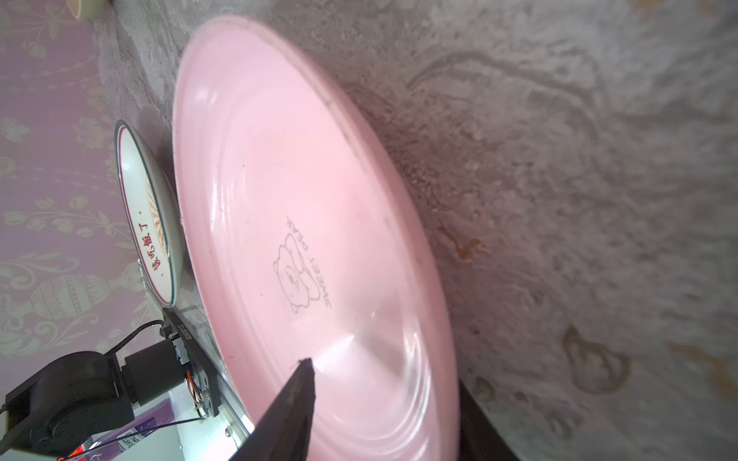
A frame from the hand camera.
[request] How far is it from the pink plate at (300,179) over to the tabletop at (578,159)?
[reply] about 92 millimeters
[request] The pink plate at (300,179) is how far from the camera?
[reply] about 109 millimeters
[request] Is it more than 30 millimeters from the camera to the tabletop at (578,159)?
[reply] yes
